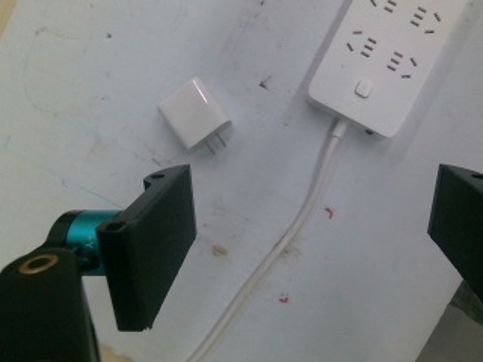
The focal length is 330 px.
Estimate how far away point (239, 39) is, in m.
0.308
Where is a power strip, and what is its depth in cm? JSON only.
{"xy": [391, 33], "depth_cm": 27.5}
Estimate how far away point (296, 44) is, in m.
0.306
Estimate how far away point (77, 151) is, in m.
0.317
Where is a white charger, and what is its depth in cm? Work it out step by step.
Location: (190, 110)
Edges: (176, 89), (209, 136)
Apparent size = sqrt((209 - 176)^2 + (136 - 89)^2) = 57 px
Real size ≈ 5.0 cm
Distance = focal length * real size / apparent size = 330 * 5.0 / 57 = 28.9 cm
